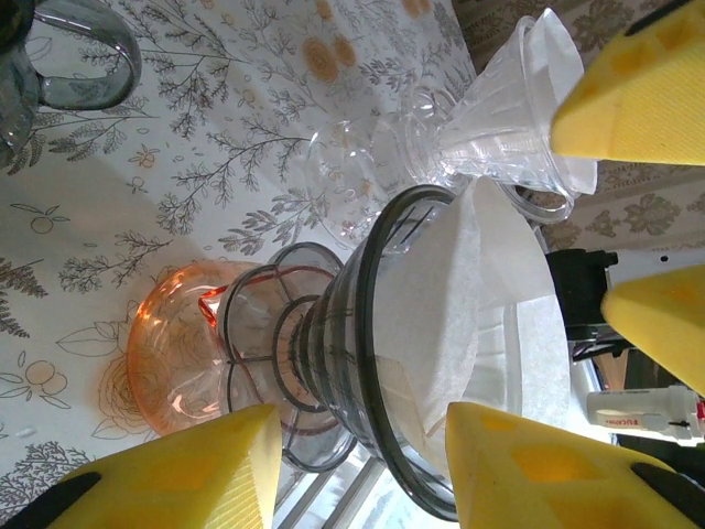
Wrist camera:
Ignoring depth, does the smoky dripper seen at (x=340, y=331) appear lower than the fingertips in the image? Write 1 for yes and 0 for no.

0.

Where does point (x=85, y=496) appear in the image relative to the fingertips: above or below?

Below.

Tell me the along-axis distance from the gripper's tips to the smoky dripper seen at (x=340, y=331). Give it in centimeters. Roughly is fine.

3 cm.

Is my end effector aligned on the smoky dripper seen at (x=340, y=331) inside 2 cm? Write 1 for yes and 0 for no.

1

